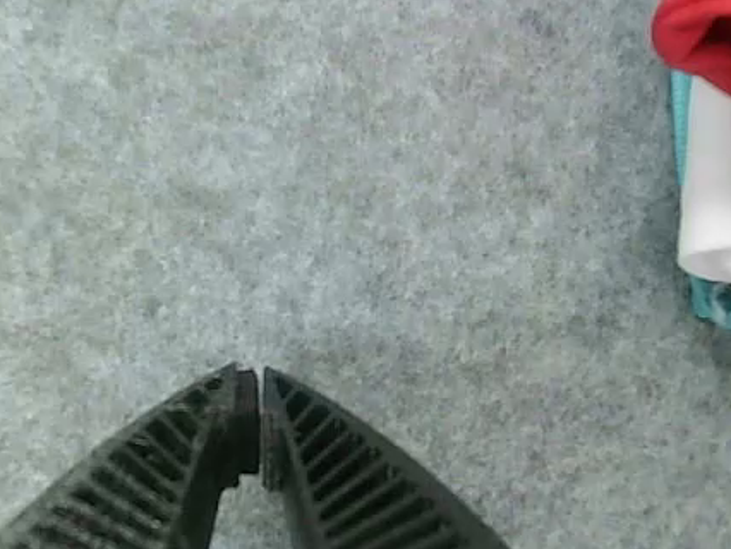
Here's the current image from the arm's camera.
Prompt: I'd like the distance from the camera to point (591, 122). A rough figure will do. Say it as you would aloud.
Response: one hundred forty-seven millimetres

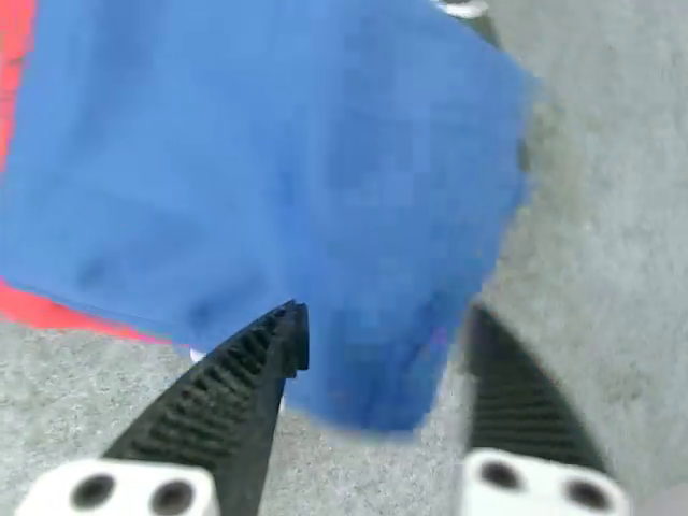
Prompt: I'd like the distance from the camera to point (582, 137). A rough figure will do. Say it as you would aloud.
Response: two hundred sixty-two millimetres

